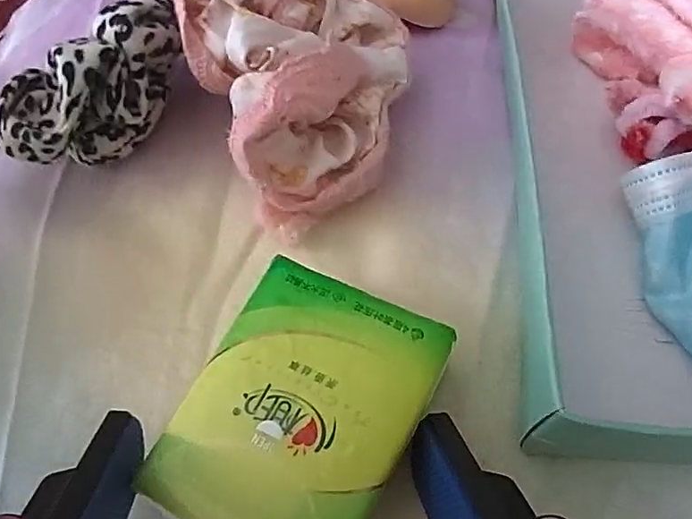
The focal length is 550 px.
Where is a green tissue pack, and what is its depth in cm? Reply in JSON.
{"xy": [299, 416], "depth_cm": 10.6}
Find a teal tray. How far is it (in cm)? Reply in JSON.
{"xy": [531, 201], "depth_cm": 11.9}
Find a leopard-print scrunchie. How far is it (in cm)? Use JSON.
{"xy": [84, 94], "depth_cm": 14.5}
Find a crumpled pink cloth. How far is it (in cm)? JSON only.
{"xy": [308, 94], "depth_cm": 14.1}
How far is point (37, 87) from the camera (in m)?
0.16
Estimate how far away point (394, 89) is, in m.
0.16
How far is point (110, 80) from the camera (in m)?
0.15
